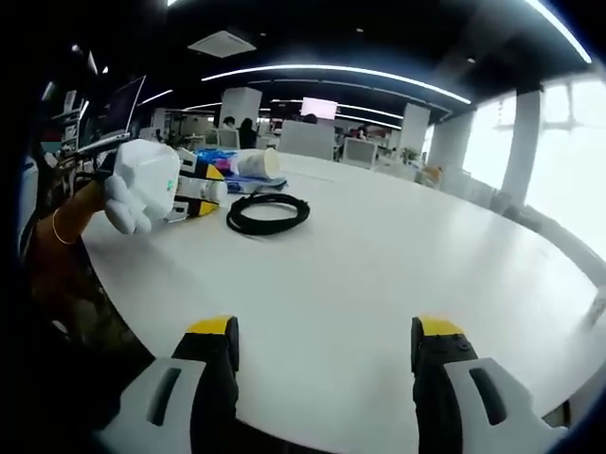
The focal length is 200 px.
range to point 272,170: 44 centimeters
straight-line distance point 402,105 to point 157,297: 652 centimeters
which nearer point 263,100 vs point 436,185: point 436,185
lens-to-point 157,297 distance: 12 centimeters
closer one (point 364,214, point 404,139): point 364,214
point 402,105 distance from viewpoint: 474 centimeters
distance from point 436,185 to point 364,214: 258 centimeters
